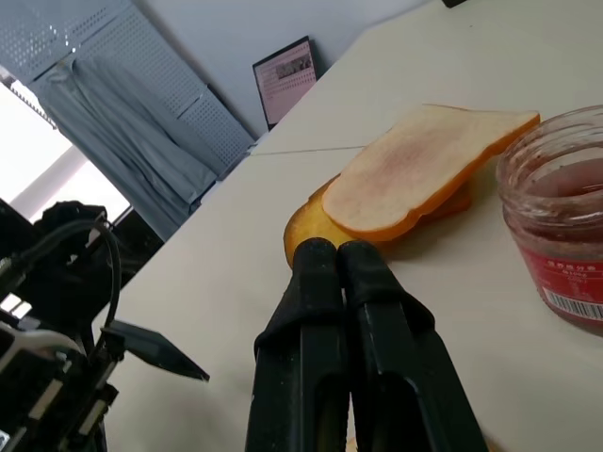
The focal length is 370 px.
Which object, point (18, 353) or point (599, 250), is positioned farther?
point (18, 353)

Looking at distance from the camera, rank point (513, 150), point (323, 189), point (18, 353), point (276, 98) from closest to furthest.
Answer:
point (513, 150) < point (18, 353) < point (323, 189) < point (276, 98)

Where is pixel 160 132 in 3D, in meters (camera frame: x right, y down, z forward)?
(-0.514, -0.355, 1.403)

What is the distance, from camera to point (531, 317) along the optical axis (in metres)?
0.19

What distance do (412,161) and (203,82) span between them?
1.48 meters

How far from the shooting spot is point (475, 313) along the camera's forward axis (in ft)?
0.68

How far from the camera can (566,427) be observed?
0.15 meters

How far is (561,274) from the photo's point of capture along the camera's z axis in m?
0.15

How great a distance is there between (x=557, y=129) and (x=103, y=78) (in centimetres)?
146.4

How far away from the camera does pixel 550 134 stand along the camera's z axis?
15.3 centimetres

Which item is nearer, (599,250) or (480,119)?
(599,250)

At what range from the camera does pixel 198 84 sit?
150.1 centimetres

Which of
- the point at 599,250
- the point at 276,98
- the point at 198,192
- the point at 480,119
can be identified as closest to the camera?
the point at 599,250

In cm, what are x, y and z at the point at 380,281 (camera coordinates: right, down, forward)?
(1.7, 1.1, 7.4)

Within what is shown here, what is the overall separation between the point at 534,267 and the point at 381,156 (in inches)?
6.36

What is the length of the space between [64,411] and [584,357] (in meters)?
0.28

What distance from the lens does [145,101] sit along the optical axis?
4.470ft

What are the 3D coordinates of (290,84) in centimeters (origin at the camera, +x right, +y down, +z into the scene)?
(-1.6, -41.5, 108.5)

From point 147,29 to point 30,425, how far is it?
1.51 metres

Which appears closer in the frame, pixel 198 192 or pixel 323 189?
pixel 323 189

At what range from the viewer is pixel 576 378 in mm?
157

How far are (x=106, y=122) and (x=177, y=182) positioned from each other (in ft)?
1.03

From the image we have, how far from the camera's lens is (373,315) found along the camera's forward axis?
0.07m
